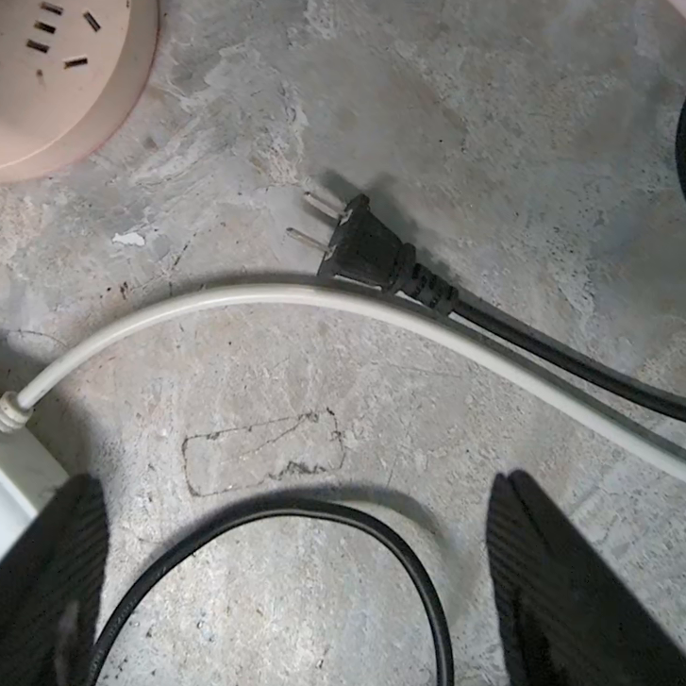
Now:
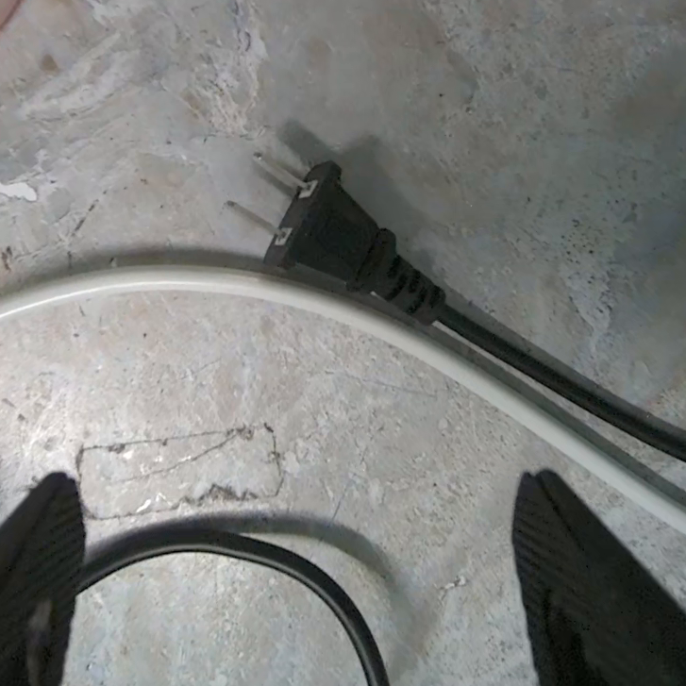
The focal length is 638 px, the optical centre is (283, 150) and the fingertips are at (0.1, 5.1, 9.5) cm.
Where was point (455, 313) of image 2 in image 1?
[468, 306]
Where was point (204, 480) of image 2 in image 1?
[282, 458]
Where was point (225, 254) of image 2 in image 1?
[287, 274]
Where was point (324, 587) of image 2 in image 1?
[390, 540]
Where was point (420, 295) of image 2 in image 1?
[438, 292]
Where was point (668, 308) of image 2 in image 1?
[640, 291]
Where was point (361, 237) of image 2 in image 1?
[389, 249]
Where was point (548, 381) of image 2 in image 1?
[550, 357]
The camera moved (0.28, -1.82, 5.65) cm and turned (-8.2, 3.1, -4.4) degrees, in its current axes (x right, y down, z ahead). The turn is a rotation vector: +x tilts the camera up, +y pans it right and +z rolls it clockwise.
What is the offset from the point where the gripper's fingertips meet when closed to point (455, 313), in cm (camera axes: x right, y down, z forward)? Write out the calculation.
Match in image 1: (468, 306)
Lens distortion: small
Without the rotation = (468, 306) rotated by (8.2, -3.1, 4.4) degrees = (418, 222)
Shift in y = 222 − 313 = -91 px
Pixels from centre = 222 − 150 = 72 px
Depth = (focal length × move down − pixels from centre × move ahead) / shift = (638 × (-1.82) − 72 × 5.65) / (-91) = (-1161.16 − 406.8) / (-91) = -1567.96 / (-91) = 17.2 cm
Right of the camera ≈ 4.7 cm
Down from the camera ≈ 4.1 cm
From the fingertips = (right, down, depth) − fingertips = (4.7, 4.1, 17.2) − (0.1, 5.1, 9.5) = (4.6, -1.0, 7.7) cm
Between the fingers? no
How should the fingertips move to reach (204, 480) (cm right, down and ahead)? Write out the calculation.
Match in image 1: (282, 458)
Lens distortion: small
Without the rotation = (282, 458) rotated by (8.2, -3.1, 4.4) degrees = (229, 350)
Shift in y = 350 − 480 = -130 px
Pixels from centre = 350 − 150 = 200 px
Depth = (focal length × move down − pixels from centre × move ahead) / shift = (638 × (-1.82) − 200 × 5.65) / (-130) = (-1161.16 − 1130) / (-130) = -2291.16 / (-130) = 17.6 cm
Right of the camera ≈ -2.2 cm
Down from the camera ≈ 8.5 cm
From the fingertips = (right, down, depth) − fingertips = (-2.2, 8.5, 17.6) − (0.1, 5.1, 9.5) = (-2.3, 3.4, 8.1) cm
Between the fingers? no
